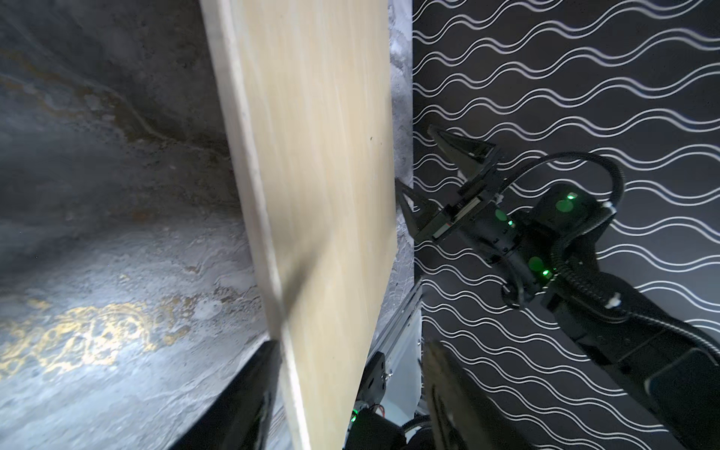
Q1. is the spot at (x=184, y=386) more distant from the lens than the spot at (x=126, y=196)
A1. Yes.

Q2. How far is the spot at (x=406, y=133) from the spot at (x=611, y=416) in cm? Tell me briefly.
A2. Approximately 53.0 cm.

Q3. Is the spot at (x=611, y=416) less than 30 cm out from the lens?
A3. No.

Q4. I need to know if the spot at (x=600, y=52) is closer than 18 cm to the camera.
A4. No.

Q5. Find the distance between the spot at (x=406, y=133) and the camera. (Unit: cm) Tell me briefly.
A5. Estimated at 40.7 cm.

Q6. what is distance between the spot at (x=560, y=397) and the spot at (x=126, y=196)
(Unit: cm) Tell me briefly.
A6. Best guess: 63.7 cm.

